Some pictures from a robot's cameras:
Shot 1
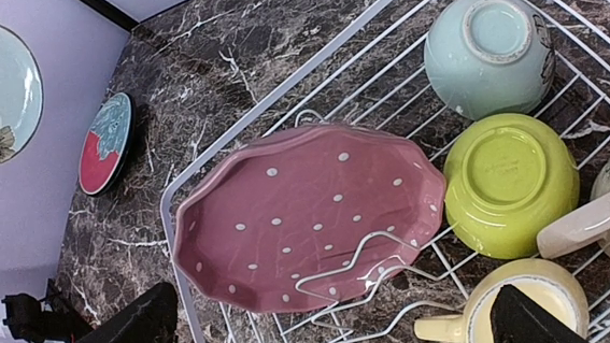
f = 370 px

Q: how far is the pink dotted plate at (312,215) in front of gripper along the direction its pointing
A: 5.2 inches in the pointing direction.
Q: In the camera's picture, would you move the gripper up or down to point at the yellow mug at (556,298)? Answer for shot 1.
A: It has to go down to point at the yellow mug at (556,298).
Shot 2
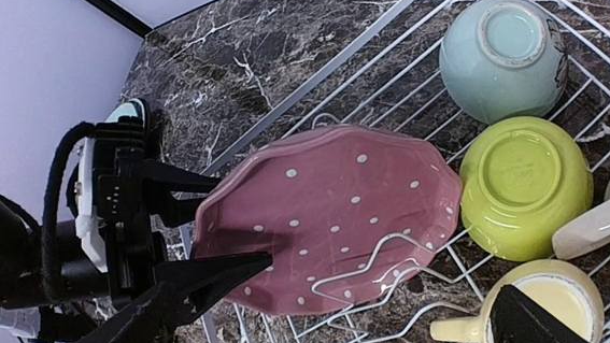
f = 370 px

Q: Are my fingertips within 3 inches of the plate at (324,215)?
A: No.
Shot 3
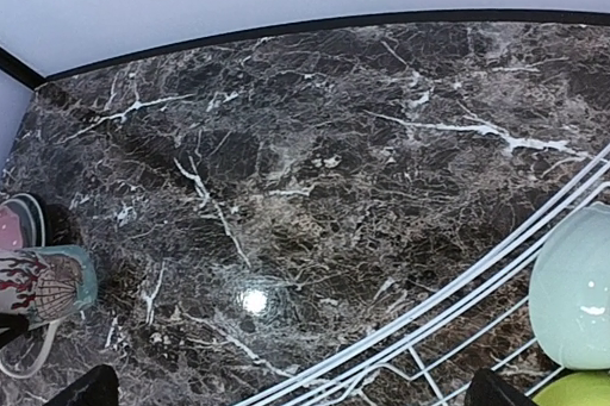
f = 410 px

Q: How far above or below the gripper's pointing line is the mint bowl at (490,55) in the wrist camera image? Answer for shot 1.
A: 1.1 inches up relative to the gripper axis.
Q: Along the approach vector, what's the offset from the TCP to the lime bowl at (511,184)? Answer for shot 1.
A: I'd say 4.8 inches.
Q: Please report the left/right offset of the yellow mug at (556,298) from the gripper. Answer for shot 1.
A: It's 4.0 inches right.
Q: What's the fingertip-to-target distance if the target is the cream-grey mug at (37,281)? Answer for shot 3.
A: 13.6 inches away.
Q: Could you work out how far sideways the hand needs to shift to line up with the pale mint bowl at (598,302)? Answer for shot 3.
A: It's 7.0 inches right.
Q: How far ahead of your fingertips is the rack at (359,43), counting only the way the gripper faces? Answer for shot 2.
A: Estimated 15.1 inches.
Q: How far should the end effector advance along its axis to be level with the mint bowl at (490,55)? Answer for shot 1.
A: Something like 7.1 inches.
